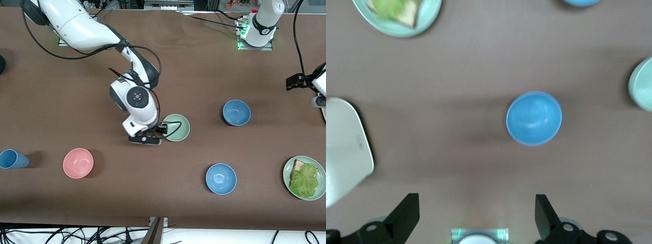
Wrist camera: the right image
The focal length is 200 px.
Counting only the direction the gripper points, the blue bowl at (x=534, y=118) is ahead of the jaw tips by 36.2 cm.
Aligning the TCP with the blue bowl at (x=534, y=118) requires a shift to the right.
